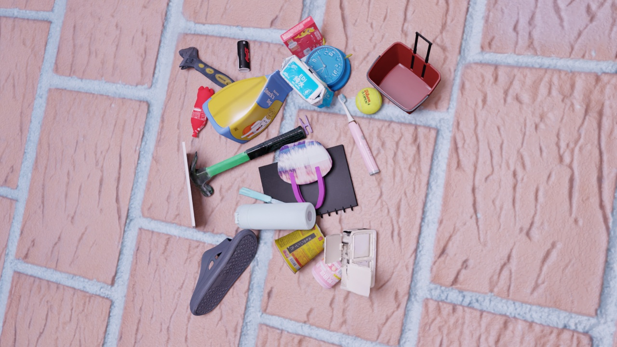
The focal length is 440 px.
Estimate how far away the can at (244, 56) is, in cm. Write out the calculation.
Edges: (242, 40), (244, 72)
Actual size ~ 8.8 cm
Size in the image = sqrt((244 - 242)**2 + (72 - 40)**2) = 32 px
Depth = focal length * actual size / size in the image = 440 * 8.8 / 32 = 121.0 cm
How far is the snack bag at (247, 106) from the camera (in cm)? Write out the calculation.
Edges: (215, 129), (283, 78)
Actual size ~ 21.6 cm
Size in the image = sqrt((283 - 215)**2 + (129 - 78)**2) = 85 px
Depth = focal length * actual size / size in the image = 440 * 21.6 / 85 = 111.8 cm
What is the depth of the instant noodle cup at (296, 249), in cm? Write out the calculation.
Edges: (282, 257), (323, 234)
Actual size ~ 11.5 cm
Size in the image = sqrt((323 - 282)**2 + (257 - 234)**2) = 47 px
Depth = focal length * actual size / size in the image = 440 * 11.5 / 47 = 107.7 cm
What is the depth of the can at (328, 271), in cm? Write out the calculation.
Edges: (324, 258), (324, 288)
Actual size ~ 7.3 cm
Size in the image = 288 - 258 = 30 px
Depth = focal length * actual size / size in the image = 440 * 7.3 / 30 = 107.1 cm
